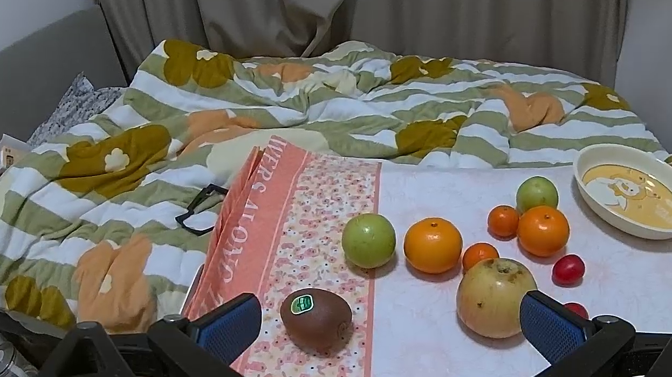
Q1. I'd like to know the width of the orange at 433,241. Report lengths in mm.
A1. 58 mm.

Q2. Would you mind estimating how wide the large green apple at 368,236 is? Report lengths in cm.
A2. 5.3 cm.

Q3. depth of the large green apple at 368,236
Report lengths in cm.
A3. 39.1 cm.

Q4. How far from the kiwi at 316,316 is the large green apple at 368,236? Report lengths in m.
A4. 0.101 m.

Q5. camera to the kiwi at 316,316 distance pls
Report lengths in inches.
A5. 12.7 in.

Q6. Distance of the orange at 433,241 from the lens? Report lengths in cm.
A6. 38.6 cm.

